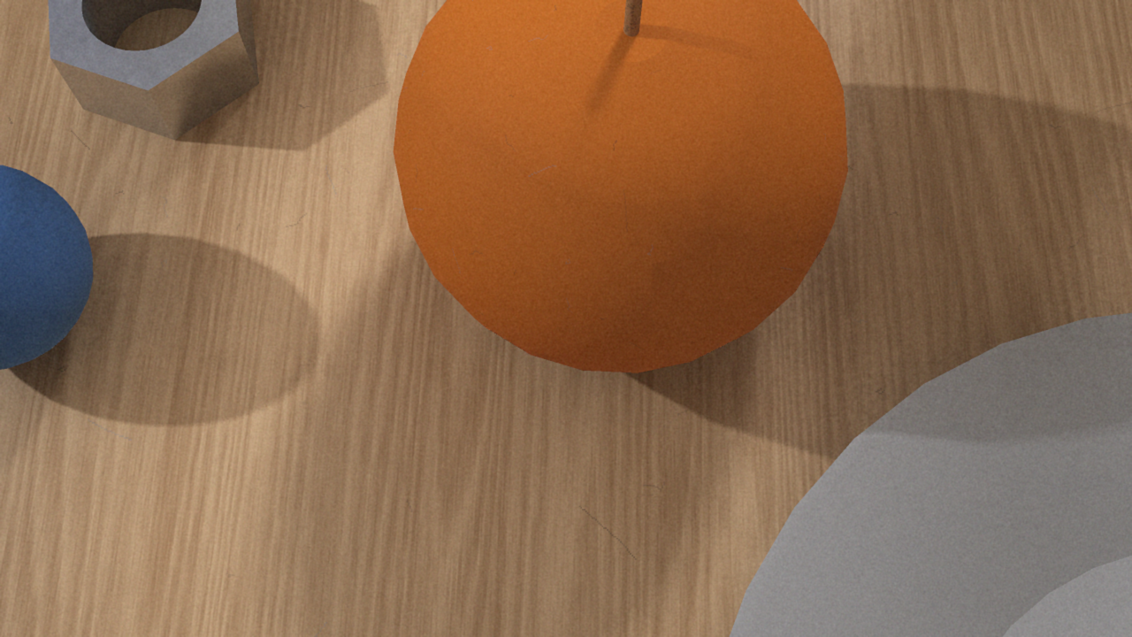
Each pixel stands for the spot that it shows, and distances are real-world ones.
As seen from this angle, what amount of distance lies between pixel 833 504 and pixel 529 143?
8.9 cm

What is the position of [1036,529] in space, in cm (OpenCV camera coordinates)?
(8.8, 4.0, 24.3)

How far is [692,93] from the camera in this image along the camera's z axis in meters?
0.20

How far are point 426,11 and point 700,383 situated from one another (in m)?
0.11

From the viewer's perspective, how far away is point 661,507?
0.25m

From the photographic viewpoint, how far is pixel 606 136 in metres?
0.20

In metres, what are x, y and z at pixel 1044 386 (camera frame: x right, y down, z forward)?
(0.091, 0.013, 0.246)

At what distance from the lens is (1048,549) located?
24.3 cm

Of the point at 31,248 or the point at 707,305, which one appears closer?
the point at 707,305

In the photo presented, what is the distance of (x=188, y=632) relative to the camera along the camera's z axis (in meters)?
0.24

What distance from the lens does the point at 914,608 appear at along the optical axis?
0.23m

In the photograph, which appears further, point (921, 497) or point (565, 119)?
point (921, 497)

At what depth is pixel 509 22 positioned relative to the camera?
0.681ft

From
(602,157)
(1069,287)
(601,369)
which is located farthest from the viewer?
(1069,287)

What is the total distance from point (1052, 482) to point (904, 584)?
3.6 cm

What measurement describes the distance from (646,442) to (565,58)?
0.284 ft

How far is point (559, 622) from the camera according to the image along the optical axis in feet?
0.80

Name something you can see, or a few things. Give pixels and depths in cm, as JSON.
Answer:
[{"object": "nut", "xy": [159, 75], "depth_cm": 26.3}]
